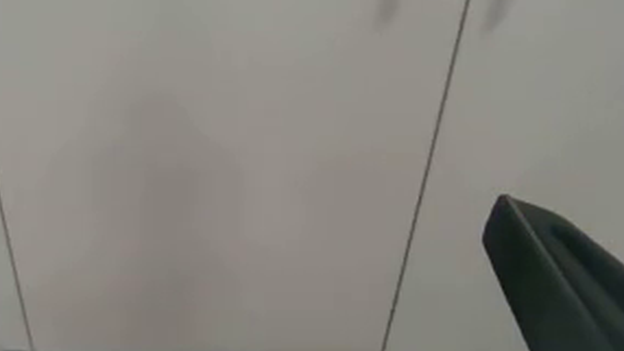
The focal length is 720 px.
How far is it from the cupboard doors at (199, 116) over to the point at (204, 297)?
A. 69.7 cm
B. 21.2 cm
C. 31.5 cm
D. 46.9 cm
B.
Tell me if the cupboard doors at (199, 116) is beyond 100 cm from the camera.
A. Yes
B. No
B.
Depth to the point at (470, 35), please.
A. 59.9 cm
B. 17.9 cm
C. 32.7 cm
A.
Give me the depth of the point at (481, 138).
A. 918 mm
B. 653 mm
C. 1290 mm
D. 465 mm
B.
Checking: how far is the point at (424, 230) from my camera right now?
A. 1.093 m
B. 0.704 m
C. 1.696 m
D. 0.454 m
B.
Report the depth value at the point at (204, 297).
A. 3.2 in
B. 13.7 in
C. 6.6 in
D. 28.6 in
D.
